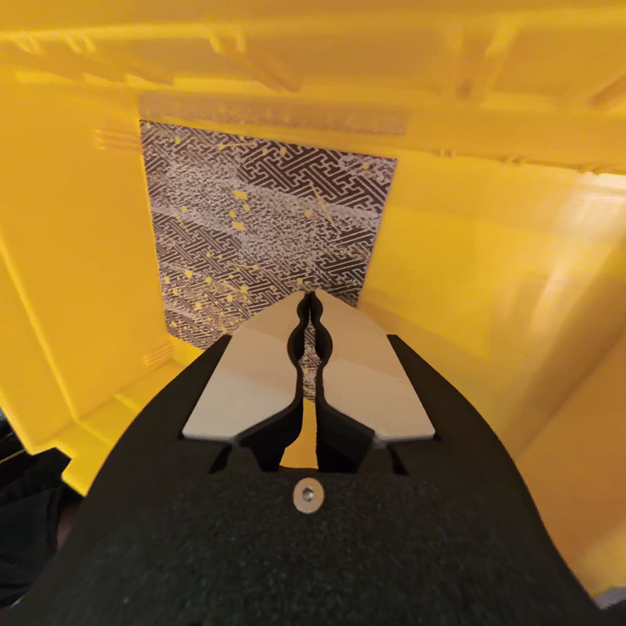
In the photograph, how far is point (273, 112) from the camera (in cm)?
10.8

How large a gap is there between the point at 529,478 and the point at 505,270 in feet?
0.352

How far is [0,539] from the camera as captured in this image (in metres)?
0.546

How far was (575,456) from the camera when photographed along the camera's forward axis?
4.31 inches

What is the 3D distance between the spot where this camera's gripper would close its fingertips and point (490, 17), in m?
0.112

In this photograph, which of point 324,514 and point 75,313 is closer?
point 324,514

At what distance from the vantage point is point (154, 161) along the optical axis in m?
0.164

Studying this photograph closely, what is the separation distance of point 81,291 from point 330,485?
0.190 m

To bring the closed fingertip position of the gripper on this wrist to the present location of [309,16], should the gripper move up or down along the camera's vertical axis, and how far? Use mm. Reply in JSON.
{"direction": "up", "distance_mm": 43}

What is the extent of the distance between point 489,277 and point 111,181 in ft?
0.692

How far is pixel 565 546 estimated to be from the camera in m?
0.104

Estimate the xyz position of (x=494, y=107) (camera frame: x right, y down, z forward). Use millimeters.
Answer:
(48, -54, 70)

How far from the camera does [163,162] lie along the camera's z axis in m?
0.161

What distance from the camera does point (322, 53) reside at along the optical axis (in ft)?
0.202

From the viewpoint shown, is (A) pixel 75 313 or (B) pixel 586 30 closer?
(B) pixel 586 30

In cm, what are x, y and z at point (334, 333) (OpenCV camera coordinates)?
(0.8, 0.7, 9.6)

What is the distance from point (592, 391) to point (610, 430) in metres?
0.018

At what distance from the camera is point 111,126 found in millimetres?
146

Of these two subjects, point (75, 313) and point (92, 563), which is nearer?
point (92, 563)

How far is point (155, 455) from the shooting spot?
5.9 cm

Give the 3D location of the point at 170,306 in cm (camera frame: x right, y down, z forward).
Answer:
(-11.6, -0.5, 21.4)

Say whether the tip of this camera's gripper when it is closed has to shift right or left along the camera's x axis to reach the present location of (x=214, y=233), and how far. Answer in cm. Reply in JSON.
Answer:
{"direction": "left", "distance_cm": 6.1}

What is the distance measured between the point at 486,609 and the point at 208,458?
5.3cm

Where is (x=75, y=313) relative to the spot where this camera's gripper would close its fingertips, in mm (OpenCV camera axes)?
(-147, 10, 21)
